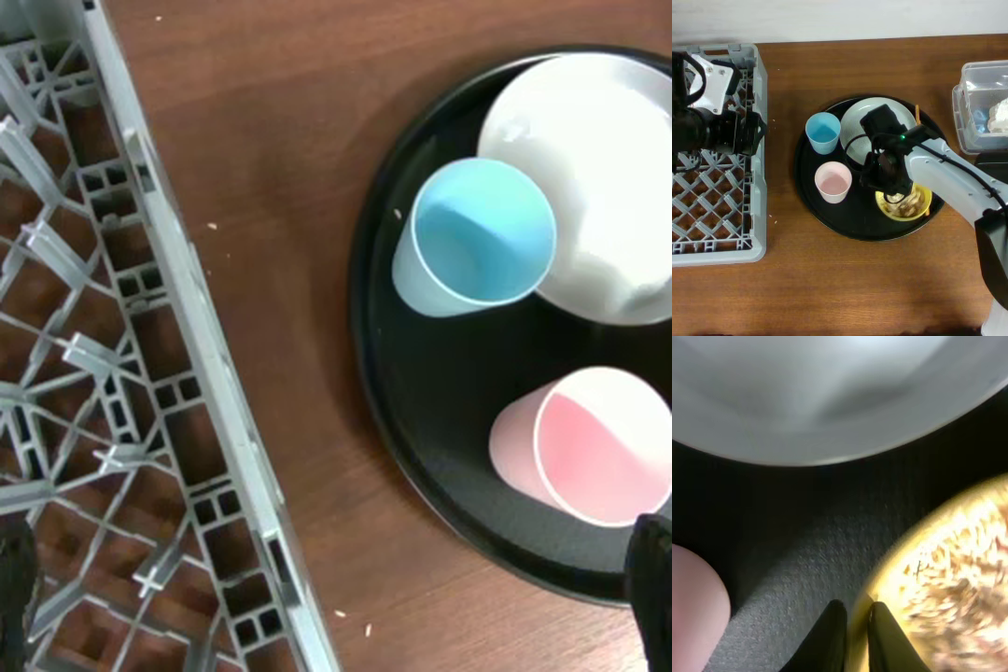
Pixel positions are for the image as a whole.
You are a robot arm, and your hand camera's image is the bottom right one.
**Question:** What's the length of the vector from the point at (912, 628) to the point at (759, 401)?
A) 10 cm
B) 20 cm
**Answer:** A

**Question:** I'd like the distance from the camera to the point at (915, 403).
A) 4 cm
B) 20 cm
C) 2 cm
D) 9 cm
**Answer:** D

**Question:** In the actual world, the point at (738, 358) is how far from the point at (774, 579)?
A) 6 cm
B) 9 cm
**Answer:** B

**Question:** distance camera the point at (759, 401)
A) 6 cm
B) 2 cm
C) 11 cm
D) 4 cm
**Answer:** C

